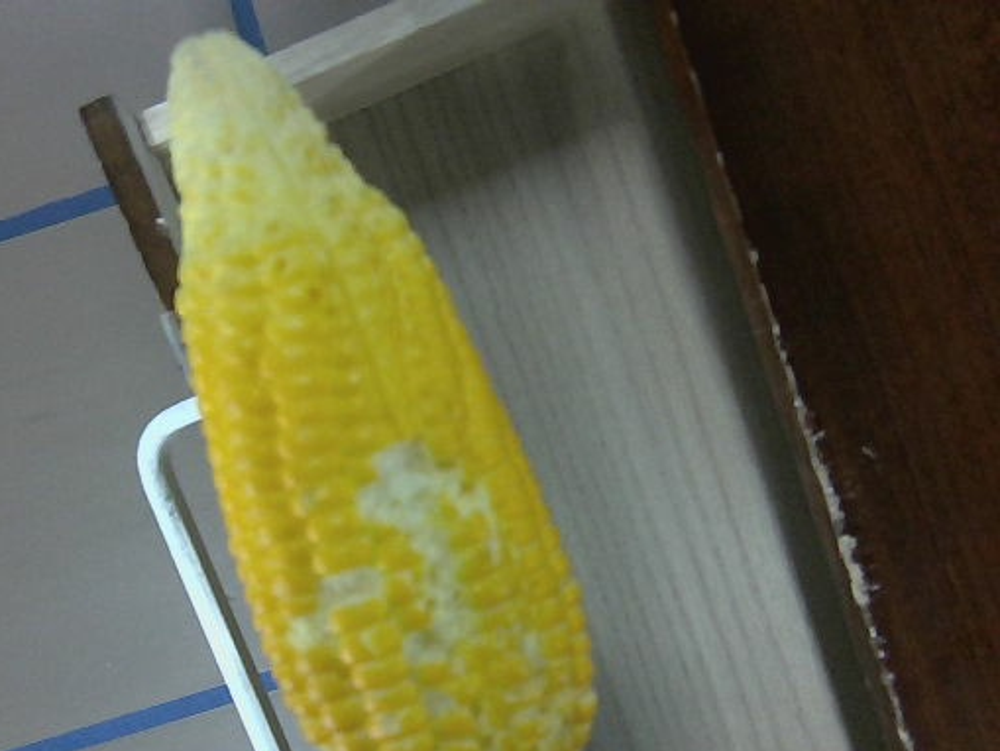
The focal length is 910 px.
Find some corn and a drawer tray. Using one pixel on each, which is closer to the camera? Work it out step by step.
Corn: pixel (391, 630), depth ≈ 12.1 cm
Drawer tray: pixel (686, 514), depth ≈ 31.2 cm
Depths: 12.1 < 31.2
Closer to the camera: corn
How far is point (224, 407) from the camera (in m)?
0.128
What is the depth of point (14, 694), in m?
0.443
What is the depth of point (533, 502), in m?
0.136
